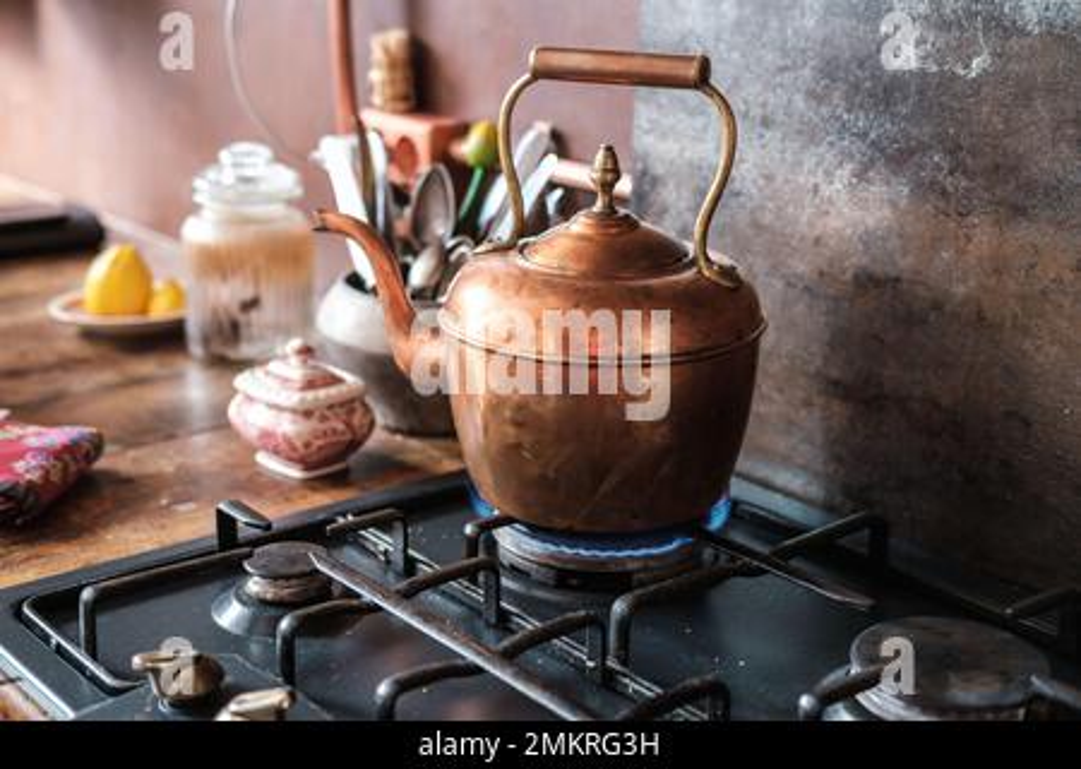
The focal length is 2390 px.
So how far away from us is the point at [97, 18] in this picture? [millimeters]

I'd estimate 2403 millimeters.

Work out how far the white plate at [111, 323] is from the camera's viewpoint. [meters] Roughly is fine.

The depth is 2.00 meters.

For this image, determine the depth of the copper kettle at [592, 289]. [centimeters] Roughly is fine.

I'd estimate 143 centimeters.

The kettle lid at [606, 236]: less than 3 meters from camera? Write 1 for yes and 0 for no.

1

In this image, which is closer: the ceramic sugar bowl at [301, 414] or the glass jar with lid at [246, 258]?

That would be the ceramic sugar bowl.

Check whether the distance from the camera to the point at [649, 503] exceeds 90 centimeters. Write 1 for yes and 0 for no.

1

